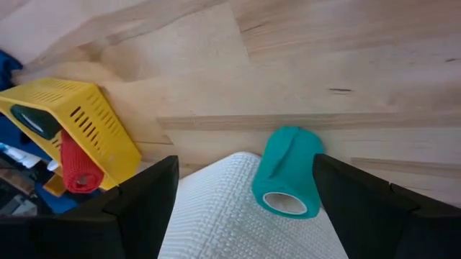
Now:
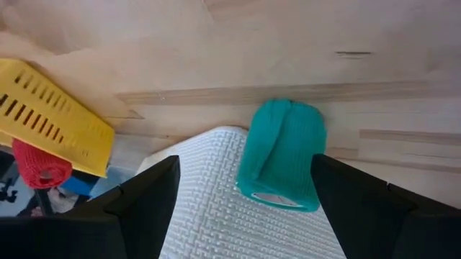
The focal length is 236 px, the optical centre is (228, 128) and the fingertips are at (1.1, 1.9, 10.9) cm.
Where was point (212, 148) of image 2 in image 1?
[230, 166]
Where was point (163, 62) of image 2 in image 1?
[206, 91]
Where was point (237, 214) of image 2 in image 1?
[247, 219]
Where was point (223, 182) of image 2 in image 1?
[238, 191]
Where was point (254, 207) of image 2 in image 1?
[263, 214]
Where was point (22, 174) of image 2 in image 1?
[65, 175]
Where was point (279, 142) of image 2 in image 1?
[289, 155]
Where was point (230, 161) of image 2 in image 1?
[246, 176]
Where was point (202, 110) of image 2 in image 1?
[226, 136]
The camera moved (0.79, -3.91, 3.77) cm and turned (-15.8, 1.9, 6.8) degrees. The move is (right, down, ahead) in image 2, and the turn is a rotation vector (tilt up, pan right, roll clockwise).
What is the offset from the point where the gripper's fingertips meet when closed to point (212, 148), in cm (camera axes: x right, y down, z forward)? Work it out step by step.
In image 1: (230, 166)
Lens distortion: small
Without the rotation = (230, 166) rotated by (15.8, -1.9, -6.8) degrees = (223, 101)
Disparity in y = 101 - 148 = -47 px
Pixels from centre = 101 - 128 = -27 px
Depth = (focal length × move down - pixels from centre × move ahead) / disparity = (236 × (-3.91) - (-27) × 3.77) / (-47) = (-922.76 - (-101.79)) / (-47) = -820.97 / (-47) = 17.5 cm
Right of the camera = (x - centre x) × depth / focal length = (212 - 228) × 17.5 / 236 = -1.2 cm
Down from the camera = (y - centre y) × depth / focal length = (148 - 128) × 17.5 / 236 = 1.5 cm
From the fingertips = (right, down, depth) - fingertips = (-1.2, 1.5, 17.5) - (1.1, 1.9, 10.9) = (-2.3, -0.4, 6.6) cm
Between the fingers? no
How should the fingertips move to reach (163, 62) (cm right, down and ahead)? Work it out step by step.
In image 1: (206, 91)
Lens distortion: small
Without the rotation = (206, 91) rotated by (15.8, -1.9, -6.8) degrees = (187, 23)
Disparity in y = 23 - 62 = -39 px
Pixels from centre = 23 - 128 = -105 px
Depth = (focal length × move down - pixels from centre × move ahead) / disparity = (236 × (-3.91) - (-105) × 3.77) / (-39) = (-922.76 - (-395.85)) / (-39) = -526.91 / (-39) = 13.5 cm
Right of the camera = (x - centre x) × depth / focal length = (163 - 228) × 13.5 / 236 = -3.7 cm
Down from the camera = (y - centre y) × depth / focal length = (62 - 128) × 13.5 / 236 = -3.8 cm
From the fingertips = (right, down, depth) - fingertips = (-3.7, -3.8, 13.5) - (1.1, 1.9, 10.9) = (-4.8, -5.7, 2.6) cm
Between the fingers? no
